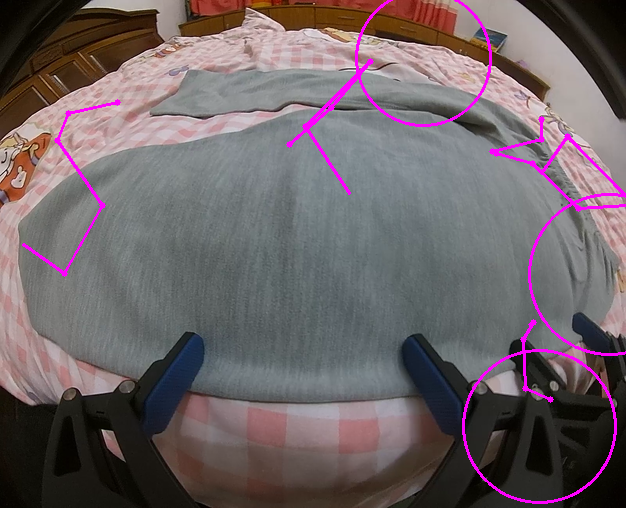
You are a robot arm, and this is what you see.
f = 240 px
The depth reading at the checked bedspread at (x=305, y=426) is 8 centimetres.
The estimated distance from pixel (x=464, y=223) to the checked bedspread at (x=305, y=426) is 13 centimetres.
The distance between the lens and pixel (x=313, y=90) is 22 centimetres.
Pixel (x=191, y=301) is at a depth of 10 centimetres.
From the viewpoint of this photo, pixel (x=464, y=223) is 11 centimetres away.
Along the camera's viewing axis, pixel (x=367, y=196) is 11 centimetres out.
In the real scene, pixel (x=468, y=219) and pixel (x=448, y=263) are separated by 3 centimetres, point to point.
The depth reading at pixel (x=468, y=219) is 11 centimetres.
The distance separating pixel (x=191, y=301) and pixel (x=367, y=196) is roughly 10 centimetres.
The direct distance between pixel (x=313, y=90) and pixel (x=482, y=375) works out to 30 centimetres.
